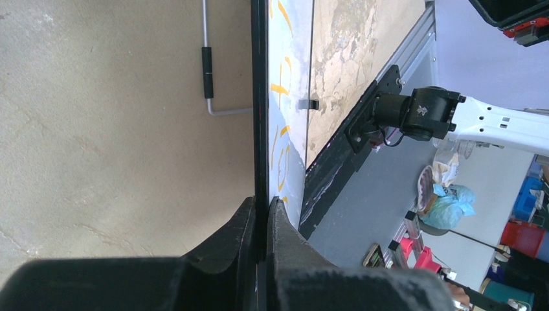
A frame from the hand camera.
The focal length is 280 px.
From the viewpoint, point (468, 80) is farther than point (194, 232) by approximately 0.375 m.
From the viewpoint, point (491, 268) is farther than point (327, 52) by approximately 1.773 m.
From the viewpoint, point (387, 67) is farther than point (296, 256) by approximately 0.488 m.
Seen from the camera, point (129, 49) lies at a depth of 0.246 m.
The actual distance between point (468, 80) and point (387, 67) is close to 0.315 m.
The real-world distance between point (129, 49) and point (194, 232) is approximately 0.215 m.
